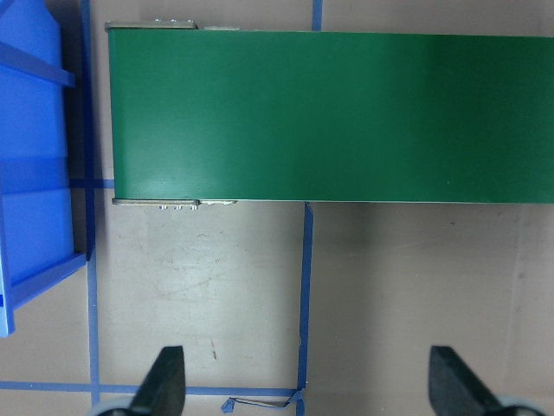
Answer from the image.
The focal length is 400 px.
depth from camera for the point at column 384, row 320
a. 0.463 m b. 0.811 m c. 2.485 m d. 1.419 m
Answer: a
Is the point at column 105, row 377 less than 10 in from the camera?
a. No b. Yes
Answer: a
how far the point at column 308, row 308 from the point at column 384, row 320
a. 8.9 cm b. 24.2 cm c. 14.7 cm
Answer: a
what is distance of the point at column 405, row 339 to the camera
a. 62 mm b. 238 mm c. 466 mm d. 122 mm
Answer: c
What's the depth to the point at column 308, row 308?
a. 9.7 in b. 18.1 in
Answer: b
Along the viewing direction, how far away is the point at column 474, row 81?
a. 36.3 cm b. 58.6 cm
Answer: a
